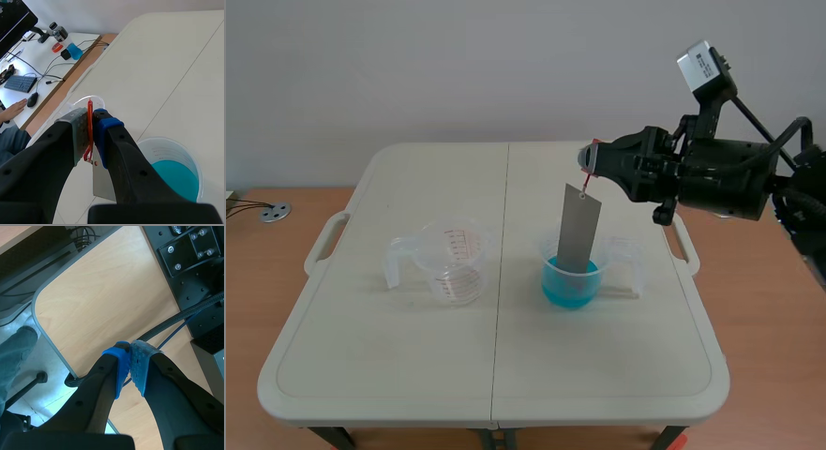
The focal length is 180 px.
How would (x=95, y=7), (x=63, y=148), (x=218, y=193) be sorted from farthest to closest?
(x=95, y=7)
(x=218, y=193)
(x=63, y=148)

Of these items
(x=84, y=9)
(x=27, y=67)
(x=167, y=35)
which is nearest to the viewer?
(x=167, y=35)

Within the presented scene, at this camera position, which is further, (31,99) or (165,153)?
(31,99)

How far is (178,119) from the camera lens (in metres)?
0.318

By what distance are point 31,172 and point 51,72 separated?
1133mm

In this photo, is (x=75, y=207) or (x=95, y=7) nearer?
(x=75, y=207)

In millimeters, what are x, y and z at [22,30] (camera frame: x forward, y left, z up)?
(1250, 629, 570)

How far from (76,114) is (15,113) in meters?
1.072

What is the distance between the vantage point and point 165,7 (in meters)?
0.660

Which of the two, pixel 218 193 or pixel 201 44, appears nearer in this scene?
pixel 218 193

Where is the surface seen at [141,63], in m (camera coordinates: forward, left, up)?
(0.441, -0.070, 0.118)

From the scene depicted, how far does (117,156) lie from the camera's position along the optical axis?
83 millimetres

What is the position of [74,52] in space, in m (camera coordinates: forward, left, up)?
(1.032, 0.217, 0.339)

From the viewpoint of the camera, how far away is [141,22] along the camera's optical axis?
53.2cm

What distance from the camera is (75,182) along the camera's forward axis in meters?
0.349

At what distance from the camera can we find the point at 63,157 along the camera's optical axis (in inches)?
3.67

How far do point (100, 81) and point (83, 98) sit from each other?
0.064 metres

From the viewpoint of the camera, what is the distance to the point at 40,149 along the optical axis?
77 millimetres

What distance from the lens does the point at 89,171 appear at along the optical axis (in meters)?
0.347

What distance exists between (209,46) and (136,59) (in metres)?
0.163

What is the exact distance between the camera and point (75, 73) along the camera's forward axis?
100.0cm

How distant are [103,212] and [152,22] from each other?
0.547 meters

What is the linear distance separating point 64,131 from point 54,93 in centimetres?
96.2
